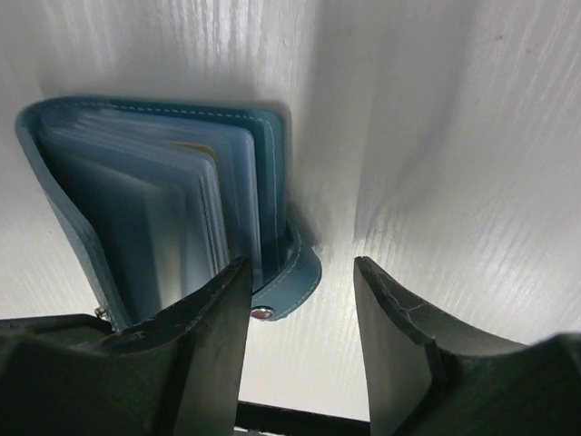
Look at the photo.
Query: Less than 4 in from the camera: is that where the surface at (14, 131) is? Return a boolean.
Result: False
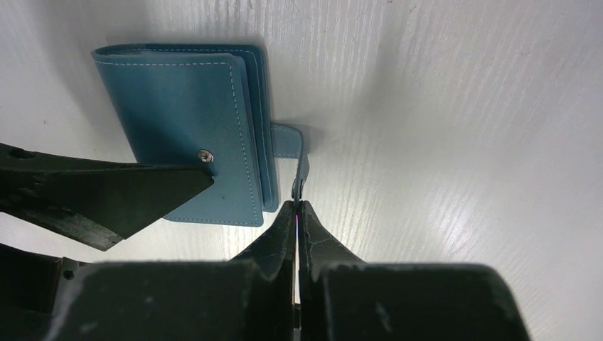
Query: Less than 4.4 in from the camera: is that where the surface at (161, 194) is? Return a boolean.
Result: False
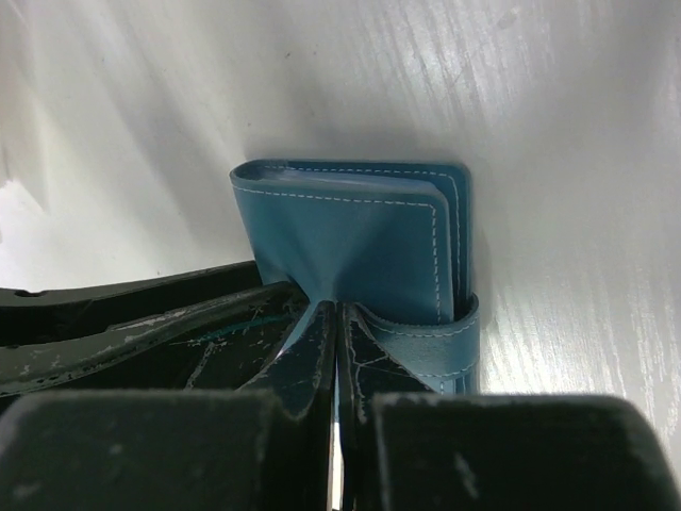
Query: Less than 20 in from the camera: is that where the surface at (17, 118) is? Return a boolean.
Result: True
